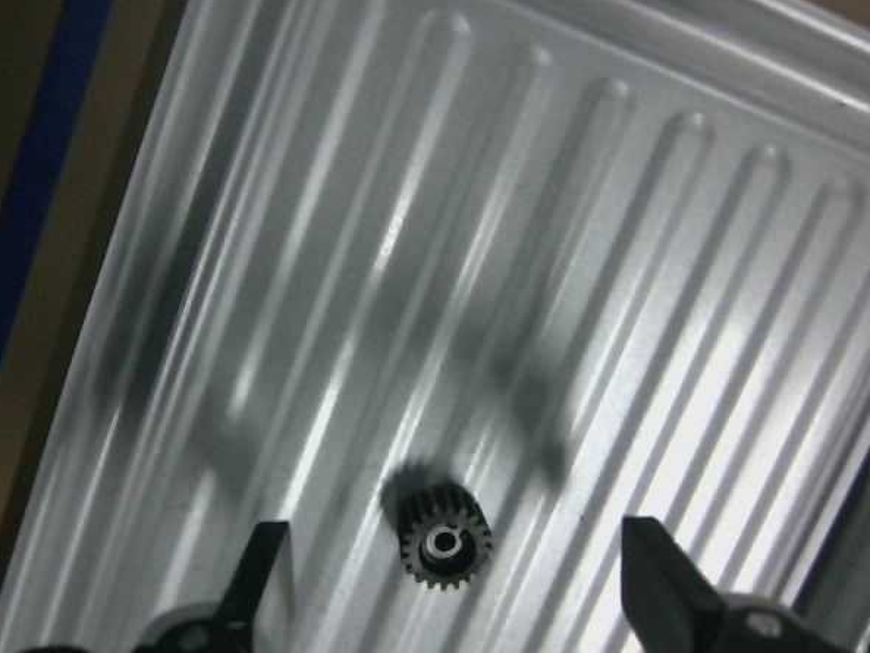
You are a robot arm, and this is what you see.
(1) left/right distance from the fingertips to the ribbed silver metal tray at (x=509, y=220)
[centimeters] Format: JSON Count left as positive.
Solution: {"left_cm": -1.3}
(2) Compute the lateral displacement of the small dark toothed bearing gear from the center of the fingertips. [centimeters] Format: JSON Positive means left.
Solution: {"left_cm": 0.2}
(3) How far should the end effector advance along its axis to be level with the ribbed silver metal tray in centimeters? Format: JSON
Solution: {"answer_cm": 0.6}
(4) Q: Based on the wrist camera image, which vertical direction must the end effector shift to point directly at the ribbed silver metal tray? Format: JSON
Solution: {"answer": "up"}
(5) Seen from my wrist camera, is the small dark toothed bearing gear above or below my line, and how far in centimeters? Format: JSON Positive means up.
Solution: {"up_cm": 0.4}
